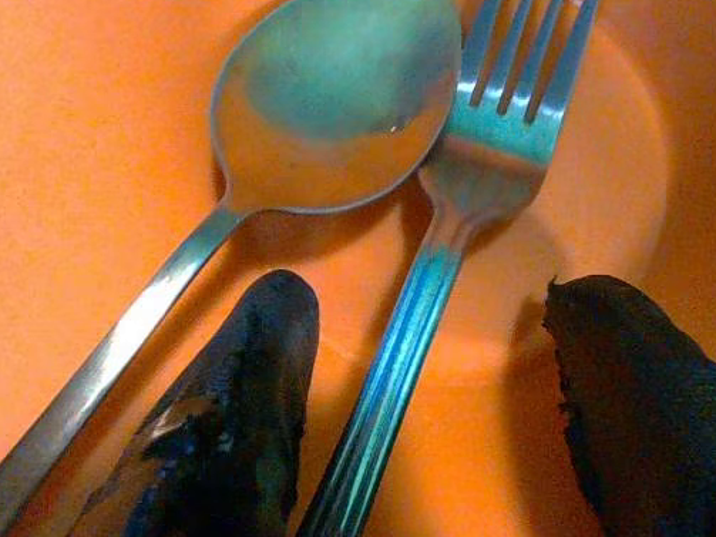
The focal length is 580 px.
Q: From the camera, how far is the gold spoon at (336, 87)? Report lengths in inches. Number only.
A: 5.1
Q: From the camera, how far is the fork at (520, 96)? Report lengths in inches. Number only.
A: 4.4
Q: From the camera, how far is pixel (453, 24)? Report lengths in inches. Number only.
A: 5.0
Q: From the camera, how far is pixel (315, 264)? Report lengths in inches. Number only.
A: 4.7
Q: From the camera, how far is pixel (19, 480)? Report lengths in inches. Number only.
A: 3.5
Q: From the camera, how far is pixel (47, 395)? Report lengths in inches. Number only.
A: 4.1
